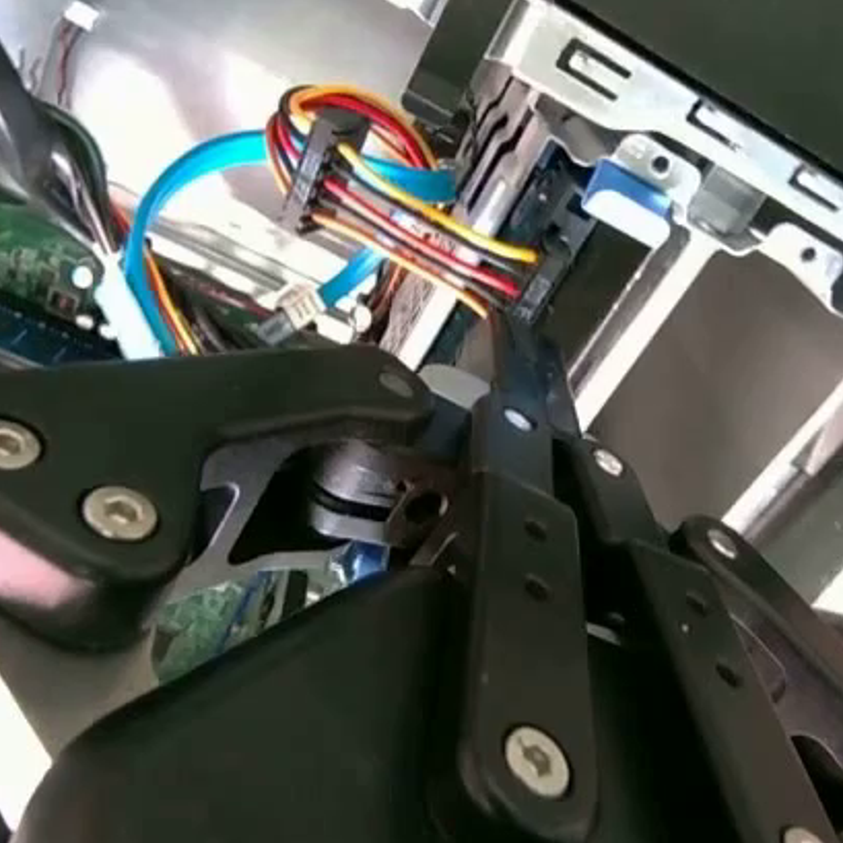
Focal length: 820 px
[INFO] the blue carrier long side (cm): 1.8
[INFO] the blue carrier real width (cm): 1.1
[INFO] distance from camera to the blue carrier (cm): 15.3
